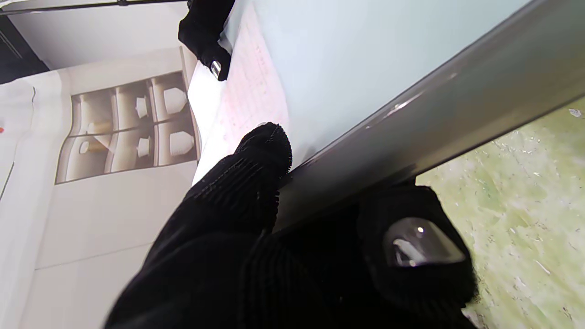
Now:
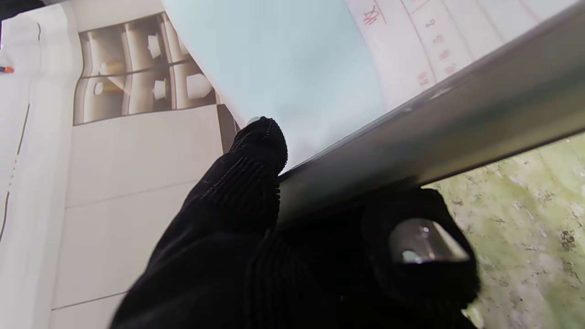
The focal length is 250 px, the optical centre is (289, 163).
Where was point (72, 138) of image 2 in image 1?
[52, 196]
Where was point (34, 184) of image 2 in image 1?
[7, 243]
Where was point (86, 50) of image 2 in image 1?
[76, 111]
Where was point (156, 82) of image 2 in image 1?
[140, 140]
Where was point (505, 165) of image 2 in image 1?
hidden
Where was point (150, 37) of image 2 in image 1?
[138, 99]
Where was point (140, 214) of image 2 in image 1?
[112, 272]
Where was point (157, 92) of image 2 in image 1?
[141, 149]
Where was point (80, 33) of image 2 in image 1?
[73, 95]
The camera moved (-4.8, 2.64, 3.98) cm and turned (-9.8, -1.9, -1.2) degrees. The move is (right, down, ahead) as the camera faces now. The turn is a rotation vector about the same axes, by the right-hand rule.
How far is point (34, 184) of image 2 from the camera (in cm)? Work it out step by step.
In image 1: (7, 243)
Lens distortion: too large to triangulate
Depth ~ 64.8 cm
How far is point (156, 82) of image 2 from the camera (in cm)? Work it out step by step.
In image 1: (140, 140)
Lens distortion: small
With the camera's turn undone = (140, 140) rotated by (9.8, 1.9, 1.2) degrees = (147, 94)
Shift in y = 94 - 82 = 12 px
Pixels from centre = 94 - 163 = -69 px
Depth = (focal length * move down - pixels from centre * move ahead) / shift = (250 * 2.64 - (-69) * 3.98) / 12 = (660 - (-274.62)) / 12 = 934.62 / 12 = 77.9 cm
